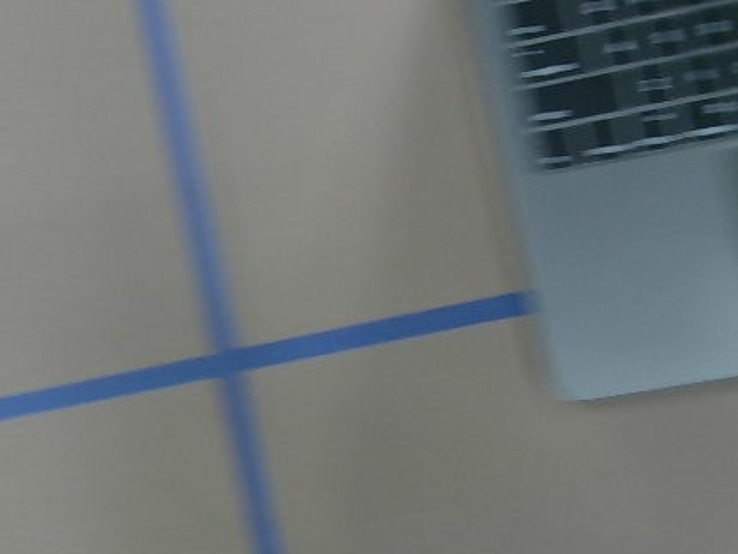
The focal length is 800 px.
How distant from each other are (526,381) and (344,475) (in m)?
0.086

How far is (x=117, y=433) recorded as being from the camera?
34.5 centimetres

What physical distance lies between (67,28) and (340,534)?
0.852ft

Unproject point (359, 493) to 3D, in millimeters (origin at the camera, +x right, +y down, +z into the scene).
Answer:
(-4, 91, 331)

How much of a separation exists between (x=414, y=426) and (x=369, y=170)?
4.38 inches

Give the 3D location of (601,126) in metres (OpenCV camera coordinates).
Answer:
(0.095, -0.061, 0.331)

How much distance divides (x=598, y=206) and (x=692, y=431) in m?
0.098

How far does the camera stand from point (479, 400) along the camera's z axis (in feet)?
1.083

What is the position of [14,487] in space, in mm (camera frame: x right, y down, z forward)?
(-158, 94, 347)

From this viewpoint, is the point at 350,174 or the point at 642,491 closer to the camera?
the point at 642,491

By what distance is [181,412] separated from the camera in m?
0.343

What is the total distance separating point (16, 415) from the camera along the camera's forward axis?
351mm

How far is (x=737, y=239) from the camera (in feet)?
1.054

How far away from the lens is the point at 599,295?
0.325m

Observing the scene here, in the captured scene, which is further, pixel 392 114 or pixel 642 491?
pixel 392 114

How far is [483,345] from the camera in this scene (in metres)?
0.333

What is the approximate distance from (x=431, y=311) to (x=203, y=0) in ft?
0.571

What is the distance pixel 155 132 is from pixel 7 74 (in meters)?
0.078

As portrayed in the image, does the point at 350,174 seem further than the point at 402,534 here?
Yes

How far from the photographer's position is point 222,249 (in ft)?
1.151

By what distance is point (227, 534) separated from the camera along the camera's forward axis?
33.4cm
